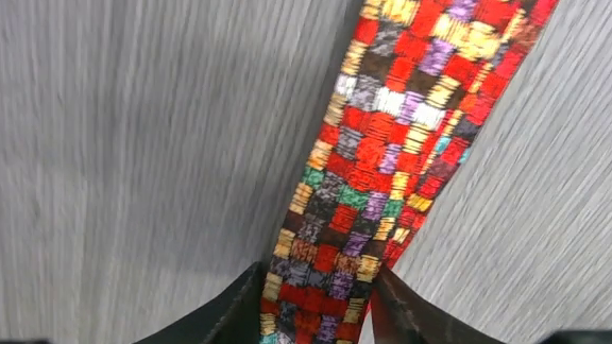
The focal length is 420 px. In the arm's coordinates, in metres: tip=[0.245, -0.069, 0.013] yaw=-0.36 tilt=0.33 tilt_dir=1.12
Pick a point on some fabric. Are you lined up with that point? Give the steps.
Fabric: pixel (446, 32)
Where the gripper would land: (320, 272)
Offset right in the picture ≈ 0.030 m
Offset up in the picture ≈ 0.080 m
Picture right, in the arm's axes = (cos(yaw), sin(yaw)) = (cos(-0.36), sin(-0.36)) = (0.936, -0.352)
Picture up, in the arm's axes = (-sin(yaw), cos(yaw)) = (0.352, 0.936)
Move = offset right · picture right + offset up · picture up = 0.030 · (0.936, -0.352) + 0.080 · (0.352, 0.936) = (0.056, 0.064) m
Goal = tip + move = (0.245, -0.069) + (0.056, 0.064) = (0.301, -0.005) m
Distance to move = √(0.056² + 0.064²) = 0.085 m
Lined up (within 0.02 m)? 0.085 ≥ 0.02, so no
